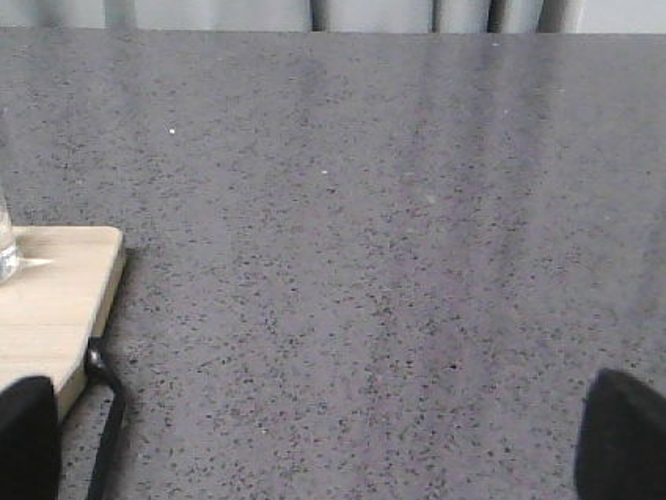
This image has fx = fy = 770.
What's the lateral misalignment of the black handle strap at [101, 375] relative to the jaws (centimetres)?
I'd say 9.8 cm to the left.

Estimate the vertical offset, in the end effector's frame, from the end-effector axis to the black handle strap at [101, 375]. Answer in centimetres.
Move the gripper 10.9 cm down.

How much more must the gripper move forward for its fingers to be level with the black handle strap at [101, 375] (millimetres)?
Approximately 191 mm.

